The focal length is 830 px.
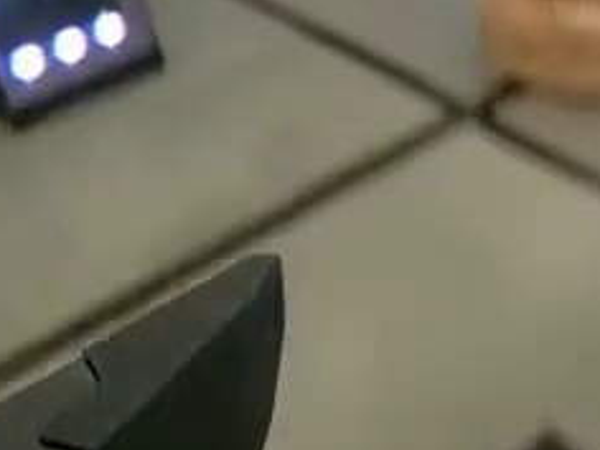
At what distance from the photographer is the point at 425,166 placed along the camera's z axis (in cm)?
195.5

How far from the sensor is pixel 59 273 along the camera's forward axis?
1.878 meters

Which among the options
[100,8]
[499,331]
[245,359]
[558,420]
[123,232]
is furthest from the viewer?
[100,8]

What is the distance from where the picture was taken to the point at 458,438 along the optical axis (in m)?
1.352

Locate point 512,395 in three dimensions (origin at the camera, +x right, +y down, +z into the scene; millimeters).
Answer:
(363, 290, 1392)

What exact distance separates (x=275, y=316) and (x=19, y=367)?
1.665m

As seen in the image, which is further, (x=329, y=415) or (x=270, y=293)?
(x=329, y=415)

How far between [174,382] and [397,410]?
1.386 meters

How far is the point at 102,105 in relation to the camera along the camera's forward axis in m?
2.456

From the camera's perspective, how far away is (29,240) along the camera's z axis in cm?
199.2

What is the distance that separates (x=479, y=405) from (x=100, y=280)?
0.860m

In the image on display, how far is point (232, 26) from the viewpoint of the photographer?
2772 millimetres

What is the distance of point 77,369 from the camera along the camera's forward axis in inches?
3.06

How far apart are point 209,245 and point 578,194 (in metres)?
0.820

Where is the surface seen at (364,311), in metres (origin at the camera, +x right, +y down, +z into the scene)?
(0.130, 0.166, 1.614)

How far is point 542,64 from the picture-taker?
2080 millimetres

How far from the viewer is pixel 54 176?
2188 millimetres

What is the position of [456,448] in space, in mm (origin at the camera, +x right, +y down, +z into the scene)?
(254, 359, 1336)

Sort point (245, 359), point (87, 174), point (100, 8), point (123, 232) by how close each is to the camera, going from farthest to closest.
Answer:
point (100, 8) → point (87, 174) → point (123, 232) → point (245, 359)

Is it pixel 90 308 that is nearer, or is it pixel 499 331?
pixel 499 331

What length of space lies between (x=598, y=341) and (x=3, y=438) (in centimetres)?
149.7

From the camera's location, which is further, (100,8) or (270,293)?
(100,8)

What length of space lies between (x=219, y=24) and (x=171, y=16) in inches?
8.65
